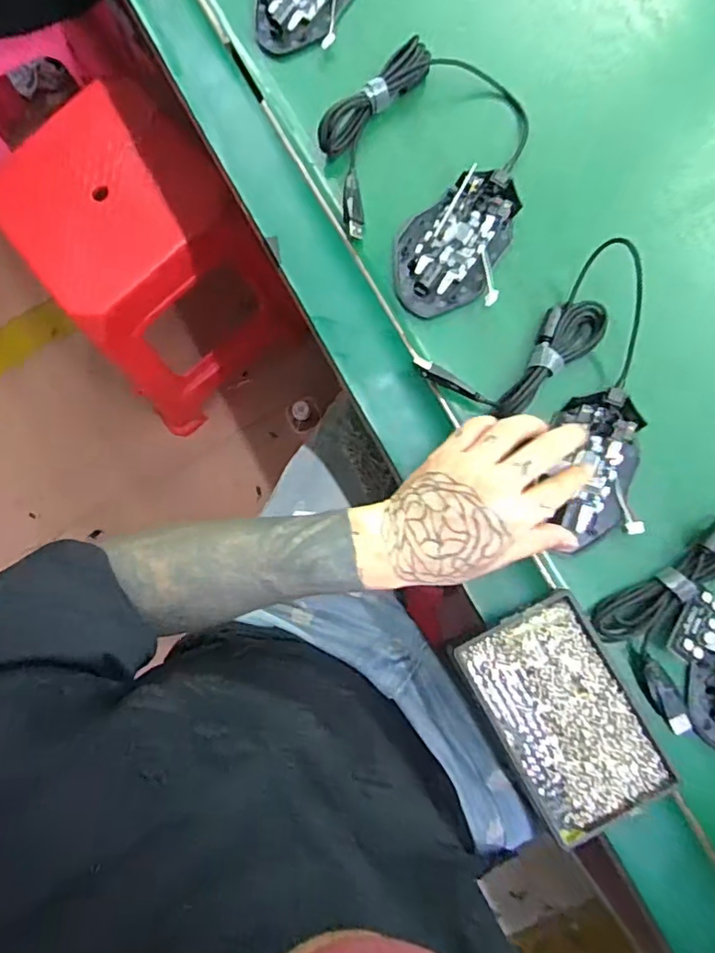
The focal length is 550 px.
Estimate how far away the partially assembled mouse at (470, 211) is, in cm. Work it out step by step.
Endpoints: (415, 35), (415, 317)
Real size ≈ 21.6 cm
Size in the image = 317 - 35 = 282 px
Depth = focal length · real size / size in the image = 550 · 21.6 / 282 = 42.1 cm
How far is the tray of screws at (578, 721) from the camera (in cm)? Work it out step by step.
Endpoints: (511, 614), (625, 816)
Real size ≈ 15.4 cm
Size in the image = √((625 - 511)² + (816 - 614)²) = 232 px
Depth = focal length · real size / size in the image = 550 · 15.4 / 232 = 36.5 cm
